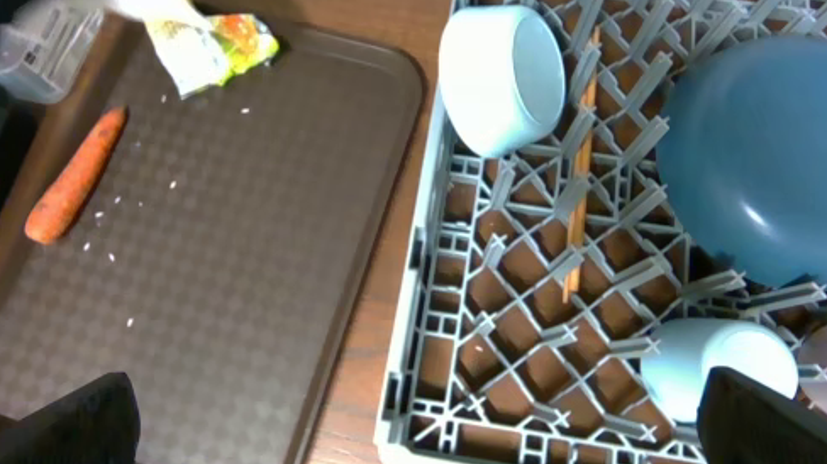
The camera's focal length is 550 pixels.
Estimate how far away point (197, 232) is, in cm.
47.1
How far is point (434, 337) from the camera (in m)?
0.430
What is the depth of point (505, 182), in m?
0.454
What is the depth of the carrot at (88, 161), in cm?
47.1
